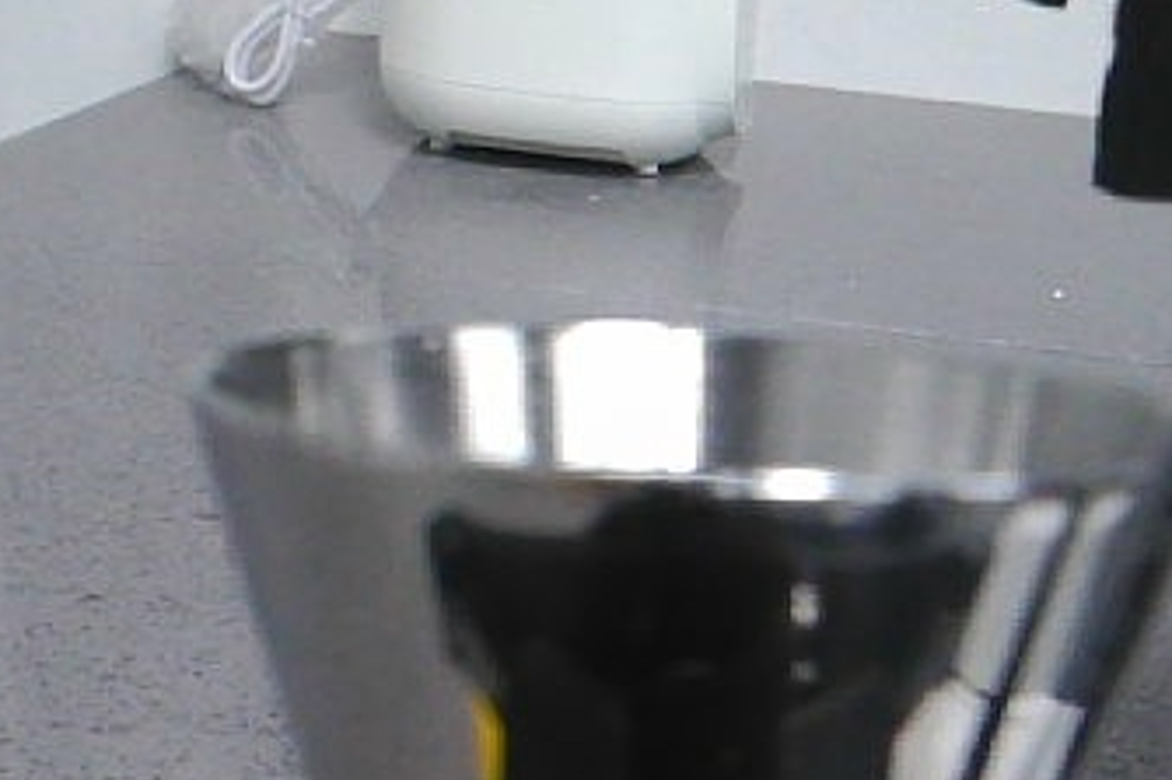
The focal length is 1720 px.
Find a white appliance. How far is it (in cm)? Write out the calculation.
Position in the image: (544, 29)
Edge pixels: (383, 22), (739, 22)
Apparent size = 739 − 383 = 356 px
Actual size ≈ 20.4 cm
Distance from the camera = focal length × actual size ÷ apparent size = 1720 × 20.4 ÷ 356 = 98.6 cm
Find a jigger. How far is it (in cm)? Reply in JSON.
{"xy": [697, 652], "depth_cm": 6.1}
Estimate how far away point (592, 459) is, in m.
0.109
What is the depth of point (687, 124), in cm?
98.7
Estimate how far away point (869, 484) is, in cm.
11.0
